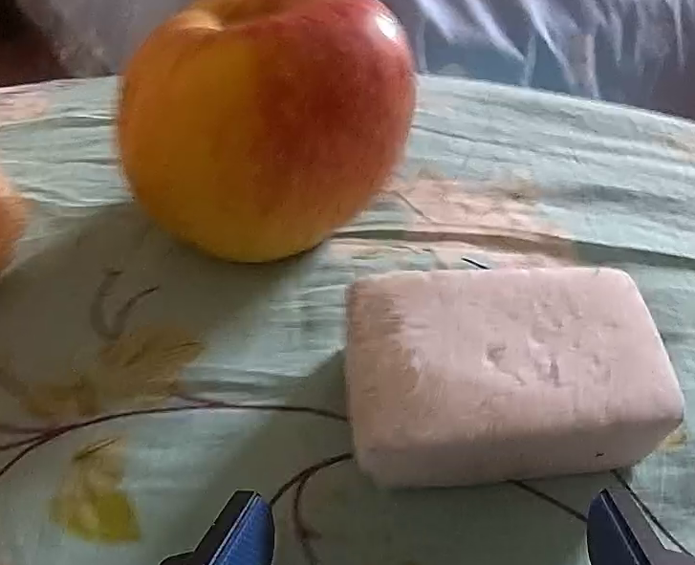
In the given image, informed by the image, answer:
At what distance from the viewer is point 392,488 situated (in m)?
0.135

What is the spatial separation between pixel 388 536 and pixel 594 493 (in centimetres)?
5.4

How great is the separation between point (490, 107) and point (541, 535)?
194 millimetres

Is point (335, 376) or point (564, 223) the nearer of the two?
point (335, 376)

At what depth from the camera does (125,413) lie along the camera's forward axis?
148mm

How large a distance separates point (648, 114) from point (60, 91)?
0.998 ft

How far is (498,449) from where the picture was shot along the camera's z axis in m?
0.119

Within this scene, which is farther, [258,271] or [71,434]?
[258,271]

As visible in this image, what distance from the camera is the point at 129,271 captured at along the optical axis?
18.4cm

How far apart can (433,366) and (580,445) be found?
38mm

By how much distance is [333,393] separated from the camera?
0.154m

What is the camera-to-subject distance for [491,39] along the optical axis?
33.1cm

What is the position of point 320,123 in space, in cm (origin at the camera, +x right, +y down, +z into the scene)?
(-0.7, -3.9, 14.2)

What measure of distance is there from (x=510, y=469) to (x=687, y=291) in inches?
4.30

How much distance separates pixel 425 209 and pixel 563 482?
0.106 meters

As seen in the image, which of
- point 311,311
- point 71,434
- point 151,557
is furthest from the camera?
point 311,311

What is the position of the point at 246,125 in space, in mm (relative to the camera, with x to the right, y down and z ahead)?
(-25, -38, 139)

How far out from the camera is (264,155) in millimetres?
142

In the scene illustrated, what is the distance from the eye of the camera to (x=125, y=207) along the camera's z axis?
20.5cm

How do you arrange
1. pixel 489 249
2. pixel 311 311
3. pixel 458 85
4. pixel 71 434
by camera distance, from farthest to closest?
pixel 458 85 → pixel 489 249 → pixel 311 311 → pixel 71 434

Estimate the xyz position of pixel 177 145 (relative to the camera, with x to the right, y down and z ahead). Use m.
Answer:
(-0.044, -0.036, 0.146)

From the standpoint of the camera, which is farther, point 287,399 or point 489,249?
point 489,249

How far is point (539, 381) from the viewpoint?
125 millimetres
